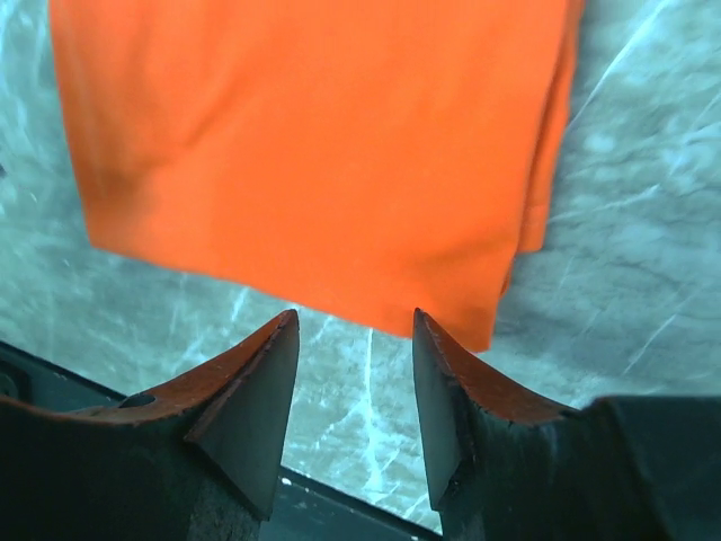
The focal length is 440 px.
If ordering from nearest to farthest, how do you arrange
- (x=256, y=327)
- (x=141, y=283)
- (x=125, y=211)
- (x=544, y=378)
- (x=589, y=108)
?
(x=589, y=108) → (x=544, y=378) → (x=125, y=211) → (x=256, y=327) → (x=141, y=283)

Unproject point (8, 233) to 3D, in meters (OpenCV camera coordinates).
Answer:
(-0.238, -0.023, 0.289)

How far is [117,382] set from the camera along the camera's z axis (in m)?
0.29

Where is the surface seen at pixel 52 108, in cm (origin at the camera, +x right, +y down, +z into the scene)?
(-18.0, -9.1, 24.9)

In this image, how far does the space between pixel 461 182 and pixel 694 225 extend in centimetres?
8.7

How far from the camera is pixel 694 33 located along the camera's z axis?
146 mm

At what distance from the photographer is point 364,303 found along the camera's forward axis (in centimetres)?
19.3

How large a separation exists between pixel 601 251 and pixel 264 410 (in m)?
0.14

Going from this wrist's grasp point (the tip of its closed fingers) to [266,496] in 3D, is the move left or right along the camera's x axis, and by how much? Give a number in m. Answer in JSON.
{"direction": "left", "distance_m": 0.020}

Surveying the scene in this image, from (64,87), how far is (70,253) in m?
0.11

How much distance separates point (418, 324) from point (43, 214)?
0.27 metres

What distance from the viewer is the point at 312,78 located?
16.6 cm

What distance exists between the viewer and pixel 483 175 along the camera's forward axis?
15.8cm

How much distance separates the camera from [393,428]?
0.23 metres

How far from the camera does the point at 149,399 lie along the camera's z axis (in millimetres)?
76

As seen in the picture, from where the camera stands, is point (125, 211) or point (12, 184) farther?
point (12, 184)

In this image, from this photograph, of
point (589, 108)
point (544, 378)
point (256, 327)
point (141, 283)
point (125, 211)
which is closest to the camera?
point (589, 108)

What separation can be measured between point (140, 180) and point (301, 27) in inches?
4.11

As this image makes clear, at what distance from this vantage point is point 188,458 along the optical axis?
0.204ft

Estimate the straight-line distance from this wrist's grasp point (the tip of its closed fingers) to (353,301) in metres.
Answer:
0.04

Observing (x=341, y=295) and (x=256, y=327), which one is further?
(x=256, y=327)

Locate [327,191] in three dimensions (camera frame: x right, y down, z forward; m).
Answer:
(-0.017, -0.031, 0.178)

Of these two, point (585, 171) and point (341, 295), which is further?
point (341, 295)

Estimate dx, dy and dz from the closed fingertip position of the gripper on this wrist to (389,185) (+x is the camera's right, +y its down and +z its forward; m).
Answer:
(0.013, -0.050, 0.022)

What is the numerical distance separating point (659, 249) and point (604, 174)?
35 mm

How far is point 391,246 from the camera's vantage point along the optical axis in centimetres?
17.9

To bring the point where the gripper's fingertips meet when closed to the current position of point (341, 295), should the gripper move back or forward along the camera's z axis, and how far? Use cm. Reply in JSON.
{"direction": "forward", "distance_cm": 4.5}
